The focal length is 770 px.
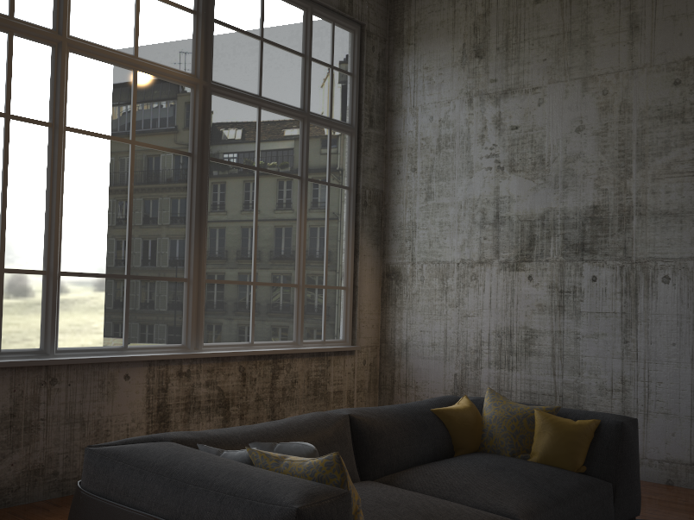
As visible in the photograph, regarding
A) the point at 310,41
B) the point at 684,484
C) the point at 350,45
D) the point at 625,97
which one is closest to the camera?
the point at 684,484

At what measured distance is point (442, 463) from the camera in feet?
13.2

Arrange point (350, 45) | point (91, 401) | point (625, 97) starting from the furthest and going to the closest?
point (350, 45), point (625, 97), point (91, 401)

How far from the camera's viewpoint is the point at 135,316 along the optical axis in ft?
19.2

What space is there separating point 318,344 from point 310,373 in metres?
0.32

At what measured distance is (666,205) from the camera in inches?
257

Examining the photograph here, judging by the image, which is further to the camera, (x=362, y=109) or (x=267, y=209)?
(x=362, y=109)

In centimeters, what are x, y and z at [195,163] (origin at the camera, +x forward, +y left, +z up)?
(631, 125, 80)

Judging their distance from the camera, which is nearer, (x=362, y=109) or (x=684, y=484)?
(x=684, y=484)

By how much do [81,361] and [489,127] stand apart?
447cm

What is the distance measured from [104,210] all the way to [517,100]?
4036mm

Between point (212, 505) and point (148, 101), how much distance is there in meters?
4.21

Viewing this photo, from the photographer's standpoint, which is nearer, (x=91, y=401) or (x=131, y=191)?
(x=91, y=401)

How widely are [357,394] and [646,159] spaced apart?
3.56 meters

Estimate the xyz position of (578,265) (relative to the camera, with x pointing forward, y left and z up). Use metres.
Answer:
(6.95, -2.07, -0.05)

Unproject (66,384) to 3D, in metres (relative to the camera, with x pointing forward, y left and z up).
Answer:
(5.29, 1.98, -0.87)

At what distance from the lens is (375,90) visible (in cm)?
823

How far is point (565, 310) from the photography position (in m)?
6.99

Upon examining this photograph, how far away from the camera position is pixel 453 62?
7.89 meters

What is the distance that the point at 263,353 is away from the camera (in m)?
6.73

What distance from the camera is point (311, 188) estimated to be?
7502 mm

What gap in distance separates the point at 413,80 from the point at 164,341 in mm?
3955

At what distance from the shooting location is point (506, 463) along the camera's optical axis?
403 centimetres
